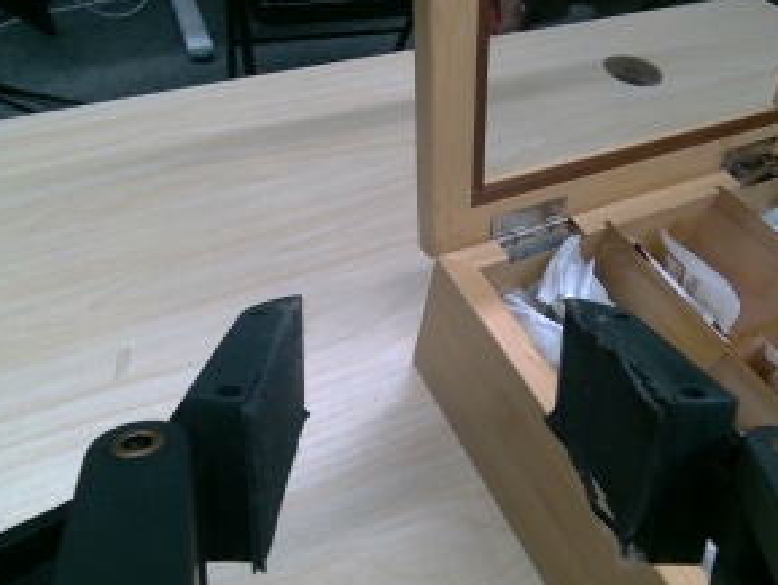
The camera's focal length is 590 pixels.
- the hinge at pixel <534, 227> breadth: 0.019 m
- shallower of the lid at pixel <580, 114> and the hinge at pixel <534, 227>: the hinge
